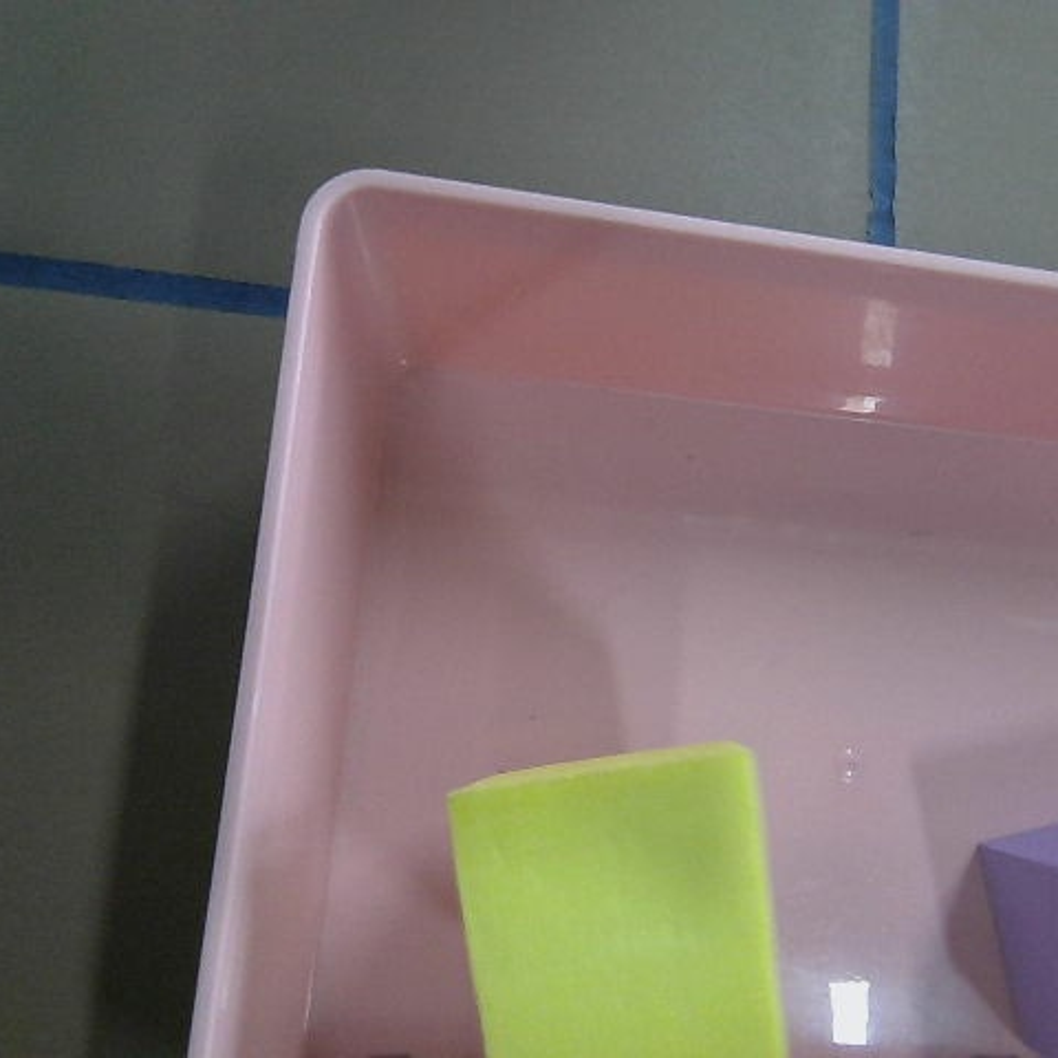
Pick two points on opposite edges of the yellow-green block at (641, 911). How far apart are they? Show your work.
Real size ≈ 4.9 cm
Edges: (466, 929), (769, 898)
Size in the image = sqrt((769 - 466)^2 + (929 - 898)^2) = 305 px
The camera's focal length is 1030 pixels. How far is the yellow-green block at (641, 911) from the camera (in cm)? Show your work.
Depth = focal length * real size / size in the image = 1030 * 4.9 / 305 = 16.5 cm
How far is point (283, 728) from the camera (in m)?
0.219
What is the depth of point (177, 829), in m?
0.291
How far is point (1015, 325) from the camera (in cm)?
26.0
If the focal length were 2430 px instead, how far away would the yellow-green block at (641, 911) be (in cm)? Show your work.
Depth = focal length * real size / size in the image = 2430 * 4.9 / 305 = 39.0 cm
